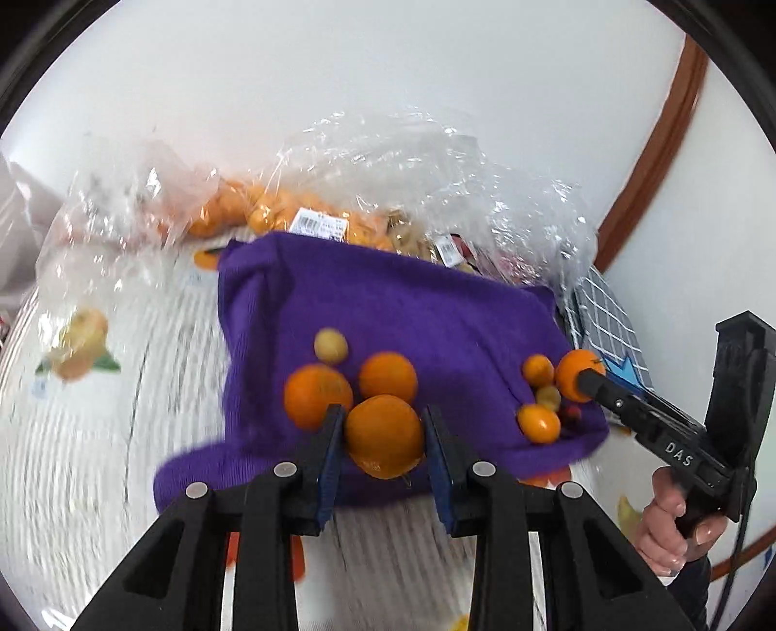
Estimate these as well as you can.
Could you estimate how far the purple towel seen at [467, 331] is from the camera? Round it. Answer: Somewhere near 30 centimeters.
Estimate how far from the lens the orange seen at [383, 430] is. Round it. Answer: 10 centimeters.
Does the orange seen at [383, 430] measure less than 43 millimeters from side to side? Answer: Yes
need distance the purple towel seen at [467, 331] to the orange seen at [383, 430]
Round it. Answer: It comes to 22 centimeters.
